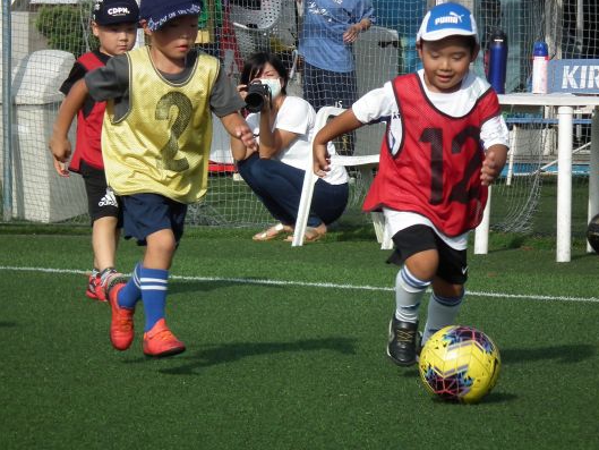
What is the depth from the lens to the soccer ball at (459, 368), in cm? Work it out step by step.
Edge pixels: (417, 363), (500, 363)
Actual size across the line of sight: about 30.8 cm
Apparent size = 500 - 417 = 83 px
Focal length: about 2510 px
Depth = focal length * actual size / apparent size = 2510 * 30.8 / 83 = 931.4 cm
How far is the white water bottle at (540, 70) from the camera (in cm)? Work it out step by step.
Edge pixels: (541, 39), (539, 93)
Actual size across the line of sight: about 36.3 cm
Apparent size = sqrt((541 - 539)^2 + (93 - 39)^2) = 54 px
Depth = focal length * actual size / apparent size = 2510 * 36.3 / 54 = 1687.3 cm
